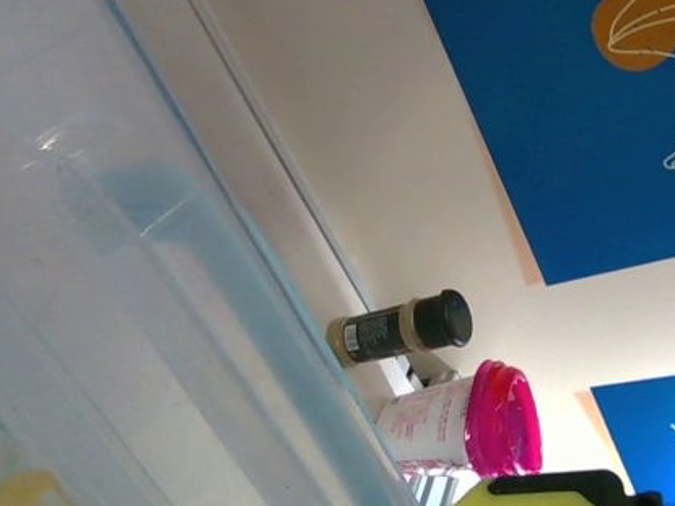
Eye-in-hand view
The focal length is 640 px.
Suppose a fan blew on the pink-lidded cup from the side that faces the centre of the picture. Which way would it get pushed, right or left?
right
If I push the pink-lidded cup from its left side, will it move toward the centre or away from the centre of the photo?
away from the centre
